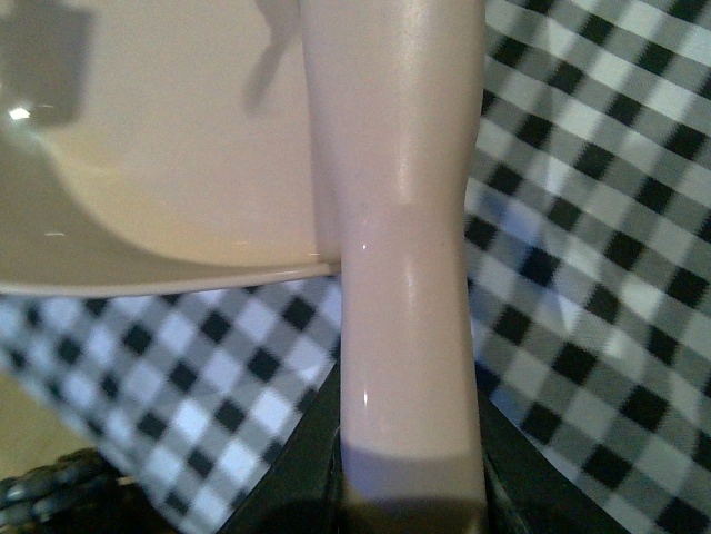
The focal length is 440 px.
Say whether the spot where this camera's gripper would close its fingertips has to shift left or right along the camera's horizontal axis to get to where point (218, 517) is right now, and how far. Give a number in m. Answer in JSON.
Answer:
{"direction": "left", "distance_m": 0.059}

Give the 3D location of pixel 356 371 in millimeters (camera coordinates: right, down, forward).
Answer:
(0, 16, 72)

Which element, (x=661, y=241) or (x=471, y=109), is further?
(x=661, y=241)

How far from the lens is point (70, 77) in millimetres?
177

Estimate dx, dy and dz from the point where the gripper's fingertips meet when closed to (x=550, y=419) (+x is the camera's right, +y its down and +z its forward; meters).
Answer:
(0.056, 0.026, 0.043)

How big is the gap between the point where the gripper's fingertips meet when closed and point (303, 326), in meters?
0.07

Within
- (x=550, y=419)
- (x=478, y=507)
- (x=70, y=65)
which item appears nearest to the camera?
(x=478, y=507)

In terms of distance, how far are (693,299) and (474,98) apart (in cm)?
11.3

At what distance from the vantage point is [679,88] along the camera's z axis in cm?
15.2

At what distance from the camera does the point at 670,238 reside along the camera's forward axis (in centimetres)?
14.7

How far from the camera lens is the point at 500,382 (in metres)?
0.15

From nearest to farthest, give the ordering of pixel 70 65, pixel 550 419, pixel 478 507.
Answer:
pixel 478 507 → pixel 550 419 → pixel 70 65

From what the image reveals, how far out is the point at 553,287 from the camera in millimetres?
149

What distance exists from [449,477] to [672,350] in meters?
0.12

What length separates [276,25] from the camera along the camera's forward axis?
16.0cm

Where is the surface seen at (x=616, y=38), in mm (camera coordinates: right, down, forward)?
(94, -84, 158)

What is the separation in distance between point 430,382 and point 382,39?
0.204ft

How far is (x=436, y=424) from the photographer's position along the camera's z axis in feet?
0.22

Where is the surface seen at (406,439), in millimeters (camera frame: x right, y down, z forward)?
(8, 25, 67)

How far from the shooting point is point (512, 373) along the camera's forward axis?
0.15 m

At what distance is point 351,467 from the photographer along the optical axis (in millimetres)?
69

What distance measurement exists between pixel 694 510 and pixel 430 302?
0.13 meters

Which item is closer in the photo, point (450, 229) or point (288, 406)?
point (450, 229)

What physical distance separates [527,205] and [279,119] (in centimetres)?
9.3

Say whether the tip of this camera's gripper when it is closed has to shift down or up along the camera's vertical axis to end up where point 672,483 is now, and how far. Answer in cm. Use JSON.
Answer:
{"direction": "down", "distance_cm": 4.3}
